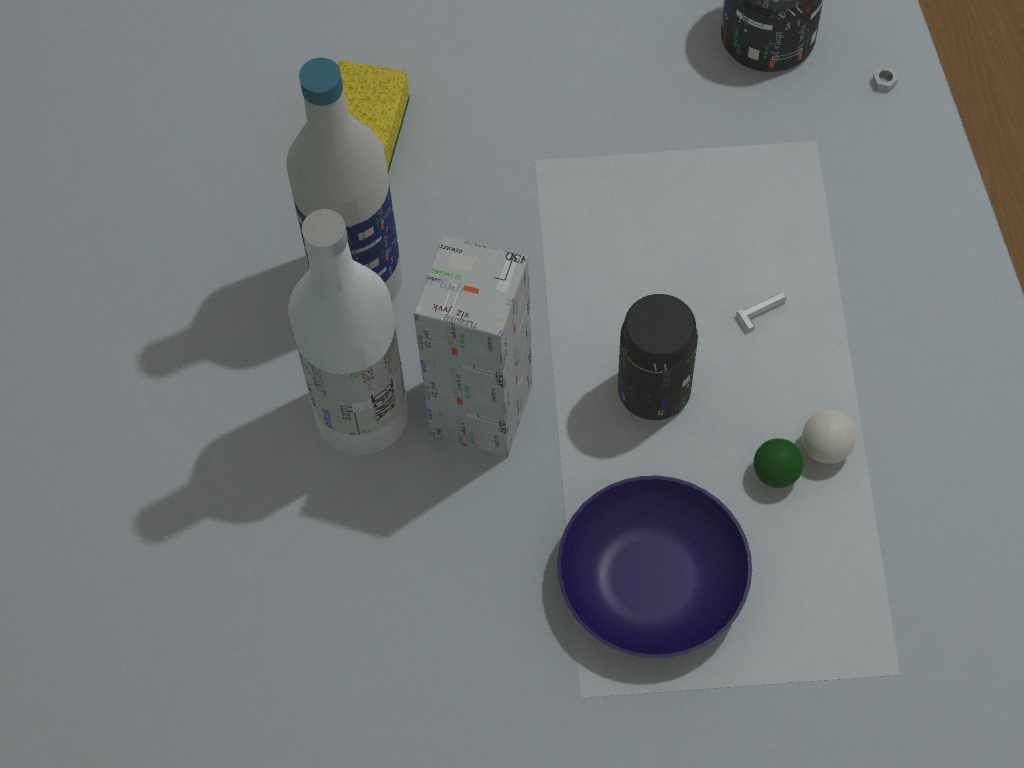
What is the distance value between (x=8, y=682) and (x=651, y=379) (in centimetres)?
55.1

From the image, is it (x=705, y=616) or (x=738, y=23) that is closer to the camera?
(x=705, y=616)

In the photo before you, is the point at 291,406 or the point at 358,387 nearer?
the point at 358,387

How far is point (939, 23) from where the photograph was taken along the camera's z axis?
2.828m

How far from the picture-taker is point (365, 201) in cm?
157.8

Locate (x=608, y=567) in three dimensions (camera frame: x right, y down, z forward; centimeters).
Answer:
(7.6, 14.4, 162.6)

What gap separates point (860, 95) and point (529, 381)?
0.410 meters

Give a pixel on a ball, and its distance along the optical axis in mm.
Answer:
(828, 436), 1631 mm

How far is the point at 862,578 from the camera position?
162.2cm

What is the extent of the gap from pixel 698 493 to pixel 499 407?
174 millimetres

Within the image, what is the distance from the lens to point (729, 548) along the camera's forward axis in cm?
161.7

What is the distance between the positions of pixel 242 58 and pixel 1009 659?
0.843m

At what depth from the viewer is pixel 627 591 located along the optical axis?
5.306 feet

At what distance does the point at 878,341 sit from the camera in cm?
171.3

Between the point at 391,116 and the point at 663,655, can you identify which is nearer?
the point at 663,655

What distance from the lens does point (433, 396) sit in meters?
1.611

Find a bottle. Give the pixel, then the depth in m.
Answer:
(344, 173), 1.550 m

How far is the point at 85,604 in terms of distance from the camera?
1627 mm

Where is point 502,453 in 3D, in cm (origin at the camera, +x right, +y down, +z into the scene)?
(-0.8, 5.6, 167.0)
